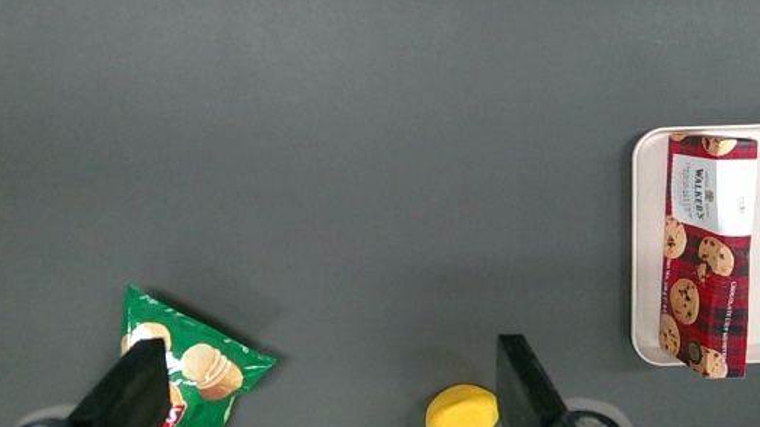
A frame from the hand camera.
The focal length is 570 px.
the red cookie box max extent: 236 mm
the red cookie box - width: 88 mm
